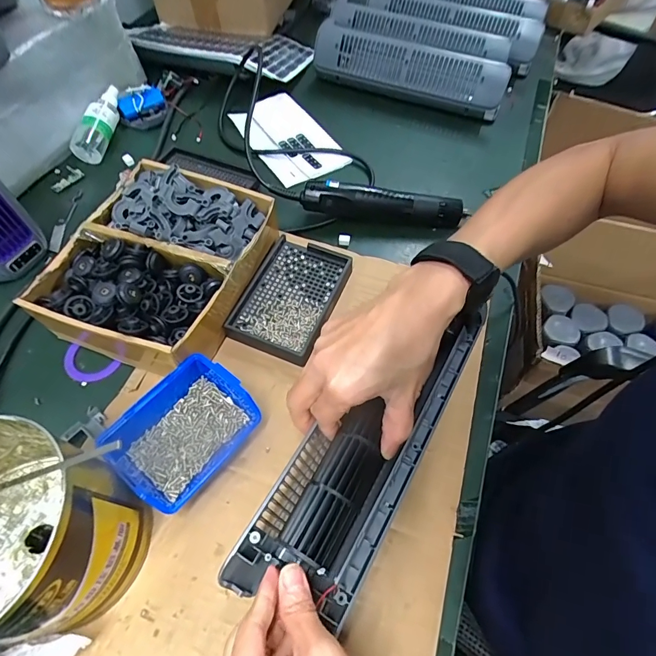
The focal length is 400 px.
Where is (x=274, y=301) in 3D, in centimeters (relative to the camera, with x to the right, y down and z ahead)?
(-5.7, -2.9, 42.7)

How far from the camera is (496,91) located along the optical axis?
70.0 centimetres

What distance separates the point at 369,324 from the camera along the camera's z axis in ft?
0.882

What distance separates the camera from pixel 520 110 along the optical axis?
0.770 meters

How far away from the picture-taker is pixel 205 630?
0.957 ft

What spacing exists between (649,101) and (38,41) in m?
1.609

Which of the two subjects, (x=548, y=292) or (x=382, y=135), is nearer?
(x=382, y=135)

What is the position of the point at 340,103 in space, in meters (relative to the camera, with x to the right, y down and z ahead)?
(0.021, -0.390, 0.694)

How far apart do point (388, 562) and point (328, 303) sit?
24.6 centimetres

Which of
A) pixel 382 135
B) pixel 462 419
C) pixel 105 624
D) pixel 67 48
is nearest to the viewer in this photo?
pixel 105 624

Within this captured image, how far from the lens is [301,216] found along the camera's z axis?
513 mm

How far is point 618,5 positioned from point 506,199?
1.554 meters

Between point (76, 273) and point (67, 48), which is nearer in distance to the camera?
point (76, 273)

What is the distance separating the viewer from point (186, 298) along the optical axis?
0.377 metres

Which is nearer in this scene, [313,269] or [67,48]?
[313,269]

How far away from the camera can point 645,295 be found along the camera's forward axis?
0.934 m

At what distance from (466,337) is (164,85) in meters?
0.621

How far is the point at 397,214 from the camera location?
0.496 m

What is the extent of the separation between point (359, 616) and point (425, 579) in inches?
2.24

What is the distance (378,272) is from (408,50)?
411 millimetres

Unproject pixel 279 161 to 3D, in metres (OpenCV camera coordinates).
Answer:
(-0.069, -0.237, 0.570)

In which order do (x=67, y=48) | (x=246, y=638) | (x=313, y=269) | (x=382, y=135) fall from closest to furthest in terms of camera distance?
(x=246, y=638), (x=313, y=269), (x=67, y=48), (x=382, y=135)

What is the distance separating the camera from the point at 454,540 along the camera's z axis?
12.74 inches
